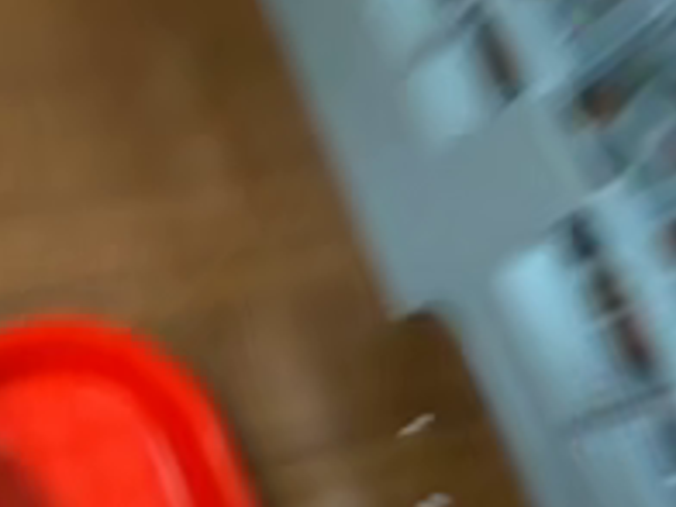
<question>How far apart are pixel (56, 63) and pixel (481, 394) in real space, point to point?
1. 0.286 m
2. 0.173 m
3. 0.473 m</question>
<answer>2. 0.173 m</answer>
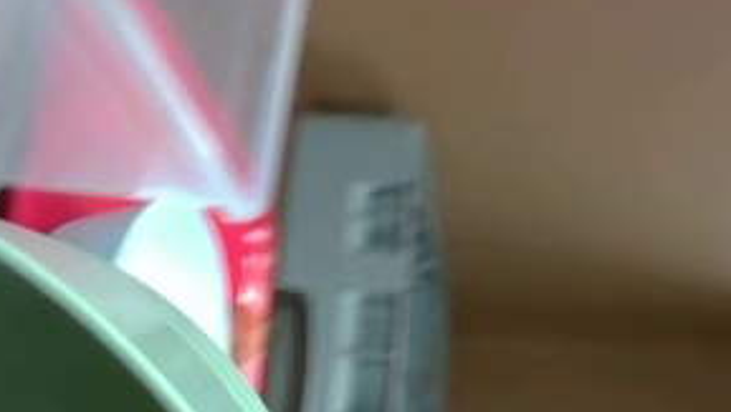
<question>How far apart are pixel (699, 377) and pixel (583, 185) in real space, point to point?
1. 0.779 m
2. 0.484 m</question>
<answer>2. 0.484 m</answer>
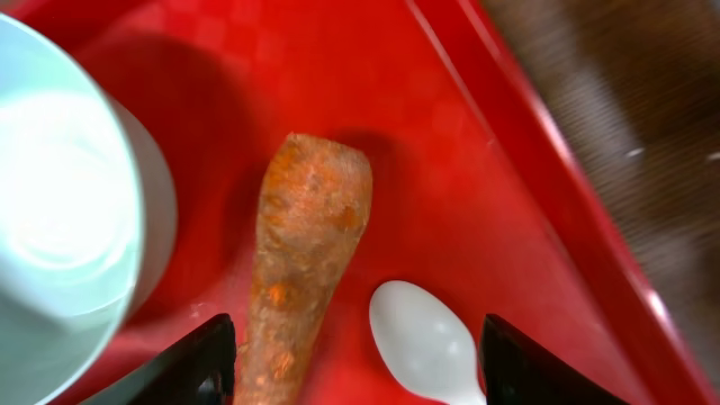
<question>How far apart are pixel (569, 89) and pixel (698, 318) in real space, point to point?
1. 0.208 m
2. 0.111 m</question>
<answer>2. 0.111 m</answer>
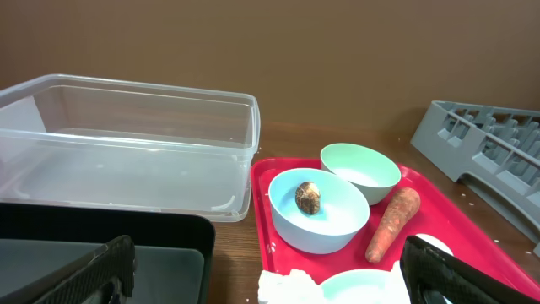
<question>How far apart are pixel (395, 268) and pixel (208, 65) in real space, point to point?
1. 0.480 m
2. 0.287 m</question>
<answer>1. 0.480 m</answer>
